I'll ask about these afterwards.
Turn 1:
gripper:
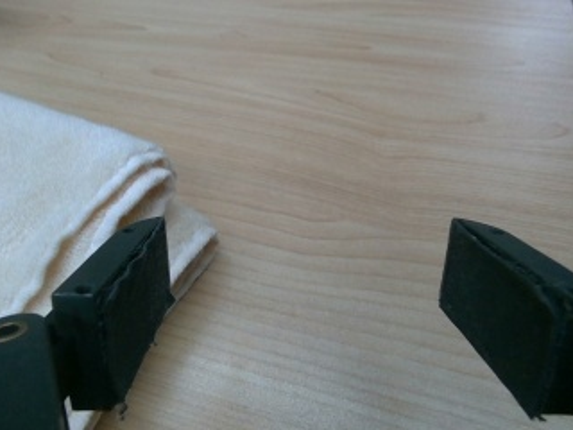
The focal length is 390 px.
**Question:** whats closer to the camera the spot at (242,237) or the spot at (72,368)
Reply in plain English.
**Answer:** Comparing the spot at (242,237) and the spot at (72,368), the smaller distance from the camera belongs to the spot at (72,368).

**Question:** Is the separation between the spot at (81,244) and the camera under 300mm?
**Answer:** yes

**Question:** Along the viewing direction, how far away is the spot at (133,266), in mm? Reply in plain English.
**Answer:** In camera coordinates, the spot at (133,266) has a depth of 74mm.

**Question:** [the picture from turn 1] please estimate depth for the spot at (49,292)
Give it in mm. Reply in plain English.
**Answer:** The image puts the spot at (49,292) at a depth of 119mm.

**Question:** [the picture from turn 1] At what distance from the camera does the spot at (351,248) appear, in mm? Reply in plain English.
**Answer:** Seen from the camera, the spot at (351,248) lies at a depth of 170mm.

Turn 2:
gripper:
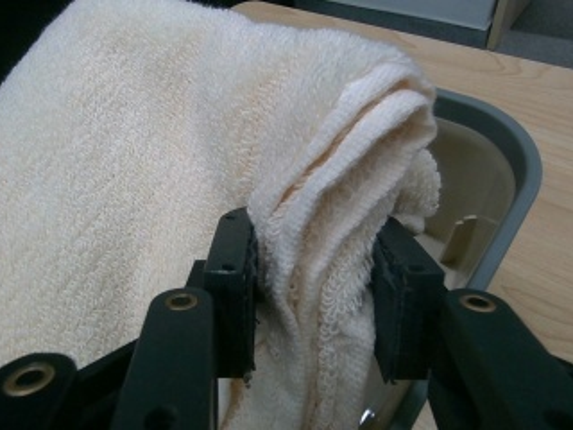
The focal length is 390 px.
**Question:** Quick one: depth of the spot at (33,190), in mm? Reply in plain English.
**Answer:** From where the picture was taken, the spot at (33,190) is about 116mm away.

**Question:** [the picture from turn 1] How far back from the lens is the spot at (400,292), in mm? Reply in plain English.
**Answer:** Seen from the camera, the spot at (400,292) lies at a depth of 156mm.

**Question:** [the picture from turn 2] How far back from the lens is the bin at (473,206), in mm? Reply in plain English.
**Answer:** The bin at (473,206) sits 175mm from the camera.

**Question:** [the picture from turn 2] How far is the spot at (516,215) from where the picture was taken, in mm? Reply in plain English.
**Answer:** The depth of the spot at (516,215) is 124mm.

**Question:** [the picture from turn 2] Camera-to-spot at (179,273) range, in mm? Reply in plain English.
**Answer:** Along the camera's viewing axis, the spot at (179,273) is 96mm out.

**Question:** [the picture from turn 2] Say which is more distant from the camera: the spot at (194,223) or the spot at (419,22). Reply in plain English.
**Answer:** Of the spot at (194,223) and the spot at (419,22), the camera is farther from the spot at (419,22).

